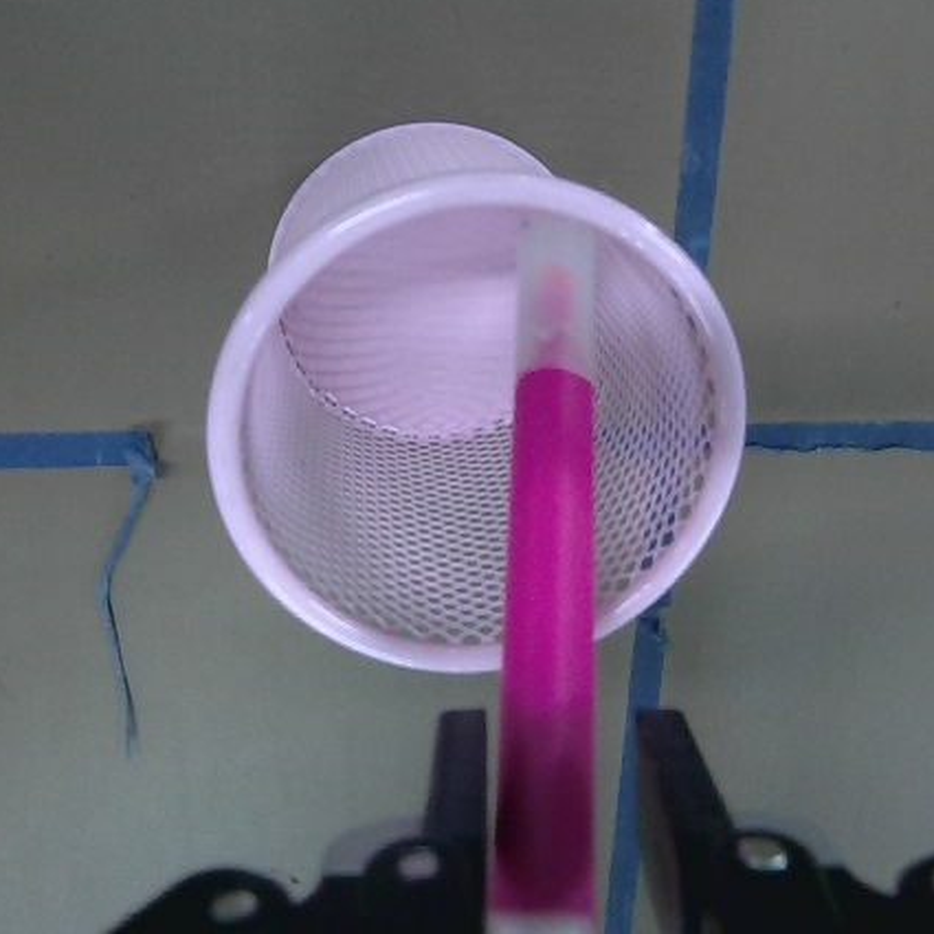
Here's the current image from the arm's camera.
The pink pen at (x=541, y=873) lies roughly 19 millimeters from the fingertips.
